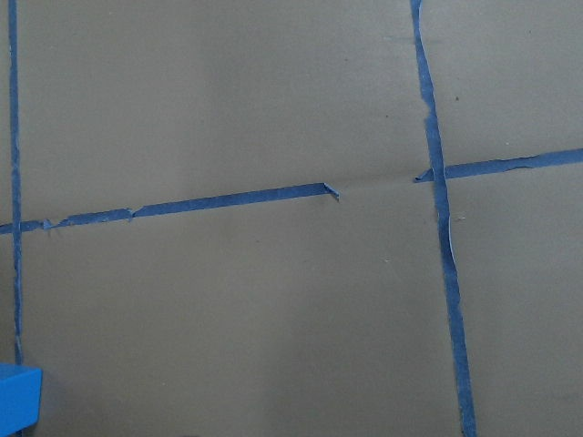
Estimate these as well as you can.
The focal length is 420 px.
Is the spot at x=39, y=358 more than 70 centimetres from where the picture was taken? Return JSON. Answer: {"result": false}
Any idea how far the spot at x=514, y=243 is from the spot at x=353, y=346 (centimeters)? Round it. Return JSON. Answer: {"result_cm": 14}
Distance between the spot at x=76, y=62 and the spot at x=88, y=187 please
I need it in centimeters. Round it. Return JSON. Answer: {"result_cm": 13}
Find the distance between the spot at x=423, y=98 and the camera. I need it in centimeters. Round it. Return JSON. Answer: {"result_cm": 34}
Which is nearer to us in this shot, the spot at x=514, y=243 or the spot at x=76, y=62? Return JSON. Answer: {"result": "spot at x=514, y=243"}
Which has the larger distance to the camera, the spot at x=133, y=44 or the spot at x=353, y=346? Return JSON. Answer: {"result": "spot at x=133, y=44"}
distance from camera to the spot at x=88, y=187 (centimeters)? Round it. Return JSON. Answer: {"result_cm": 40}
